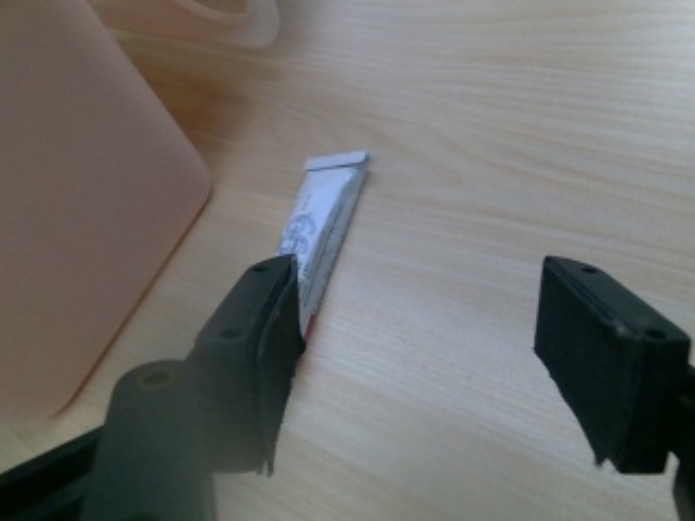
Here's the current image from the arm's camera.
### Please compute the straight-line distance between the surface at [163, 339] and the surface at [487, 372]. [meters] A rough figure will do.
Around 0.14 meters.

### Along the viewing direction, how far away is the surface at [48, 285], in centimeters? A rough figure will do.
Around 19 centimeters.

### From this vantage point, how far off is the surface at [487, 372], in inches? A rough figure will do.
Around 7 inches.

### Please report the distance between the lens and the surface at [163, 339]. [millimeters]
Around 221 millimeters.

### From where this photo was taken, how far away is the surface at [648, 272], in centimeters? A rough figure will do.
Around 18 centimeters.

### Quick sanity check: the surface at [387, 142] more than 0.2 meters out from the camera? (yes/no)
Yes.

